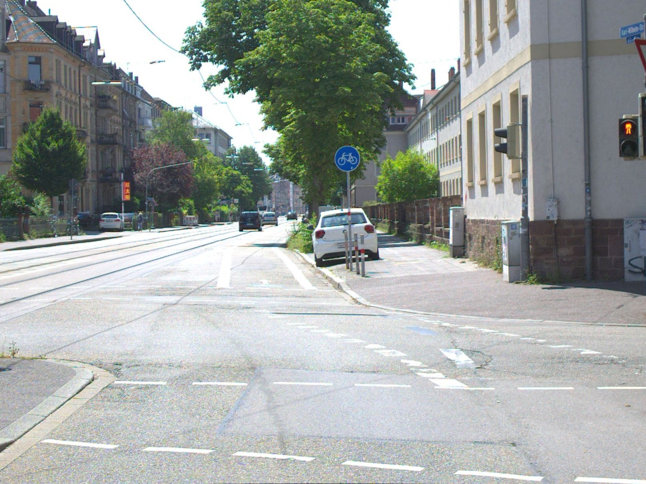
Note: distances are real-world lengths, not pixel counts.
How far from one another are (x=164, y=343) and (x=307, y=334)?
2.03 meters

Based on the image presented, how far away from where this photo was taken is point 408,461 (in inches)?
337

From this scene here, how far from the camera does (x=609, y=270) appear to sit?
23678 millimetres

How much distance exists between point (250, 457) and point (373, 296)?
54.7 ft

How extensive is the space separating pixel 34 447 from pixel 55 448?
0.15 m

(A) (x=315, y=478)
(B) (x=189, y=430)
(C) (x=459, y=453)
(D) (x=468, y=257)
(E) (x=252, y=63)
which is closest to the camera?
(A) (x=315, y=478)

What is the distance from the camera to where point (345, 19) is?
173 ft

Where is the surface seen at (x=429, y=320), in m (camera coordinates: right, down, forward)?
(1.49, 1.09, 19.43)

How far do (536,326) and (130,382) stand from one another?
797 centimetres

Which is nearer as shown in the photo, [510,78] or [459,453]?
[459,453]

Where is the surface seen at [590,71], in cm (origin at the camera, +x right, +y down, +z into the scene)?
(458, -291, 2377)

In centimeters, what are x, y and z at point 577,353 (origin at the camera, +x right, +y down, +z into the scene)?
(268, 117, 1455)

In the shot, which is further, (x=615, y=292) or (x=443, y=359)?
(x=615, y=292)

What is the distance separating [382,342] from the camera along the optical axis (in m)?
15.6

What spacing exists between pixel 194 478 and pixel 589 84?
1717cm

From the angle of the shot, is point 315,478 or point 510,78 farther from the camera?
point 510,78

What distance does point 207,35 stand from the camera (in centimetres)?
6171

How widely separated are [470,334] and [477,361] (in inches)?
112

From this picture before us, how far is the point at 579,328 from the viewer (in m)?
18.6

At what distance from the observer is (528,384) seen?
1244 centimetres

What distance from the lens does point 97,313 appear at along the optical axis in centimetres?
1974

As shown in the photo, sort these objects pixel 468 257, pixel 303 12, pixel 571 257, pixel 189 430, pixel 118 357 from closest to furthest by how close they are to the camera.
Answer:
1. pixel 189 430
2. pixel 118 357
3. pixel 571 257
4. pixel 468 257
5. pixel 303 12

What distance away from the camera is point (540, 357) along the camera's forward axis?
14.3 m
